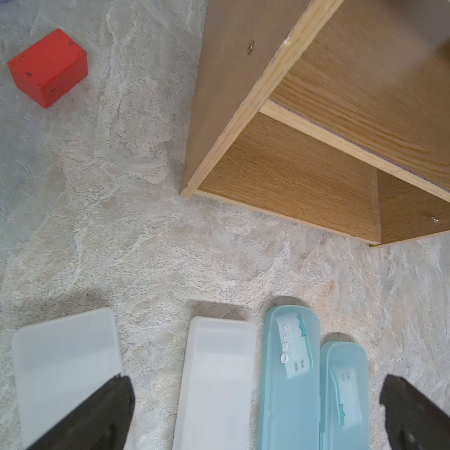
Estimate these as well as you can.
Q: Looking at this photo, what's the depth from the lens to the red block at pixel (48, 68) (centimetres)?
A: 23.2
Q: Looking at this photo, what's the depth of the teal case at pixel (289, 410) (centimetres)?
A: 29.8
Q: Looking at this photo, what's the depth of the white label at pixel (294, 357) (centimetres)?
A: 31.1
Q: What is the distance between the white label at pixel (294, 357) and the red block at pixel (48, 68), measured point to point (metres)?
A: 0.357
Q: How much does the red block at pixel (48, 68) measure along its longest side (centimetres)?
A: 6.2
